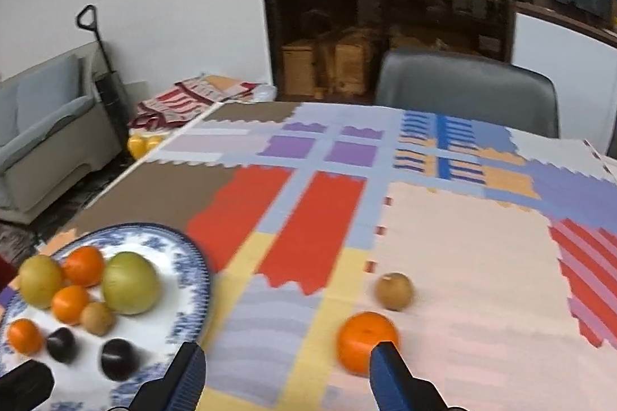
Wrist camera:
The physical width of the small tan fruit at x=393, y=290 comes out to 0.026 m.
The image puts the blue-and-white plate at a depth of 0.197 m.
